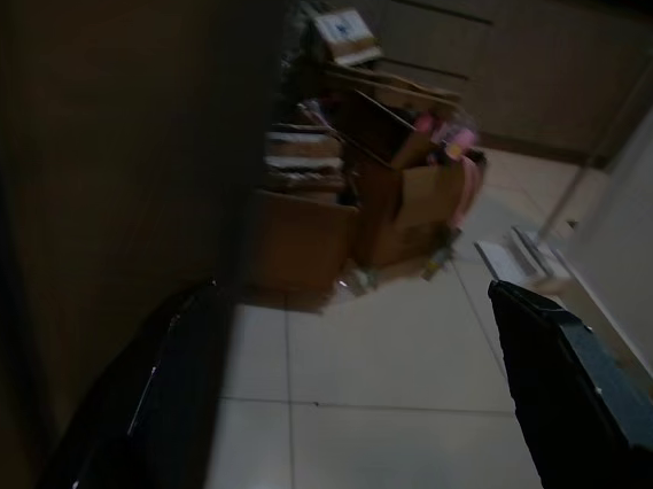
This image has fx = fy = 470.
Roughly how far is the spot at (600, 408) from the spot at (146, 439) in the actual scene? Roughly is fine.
Straight line: 7cm.
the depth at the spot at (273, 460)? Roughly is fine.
Its depth is about 87cm.
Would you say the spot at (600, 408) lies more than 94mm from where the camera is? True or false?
false
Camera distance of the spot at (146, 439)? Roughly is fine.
About 7cm.
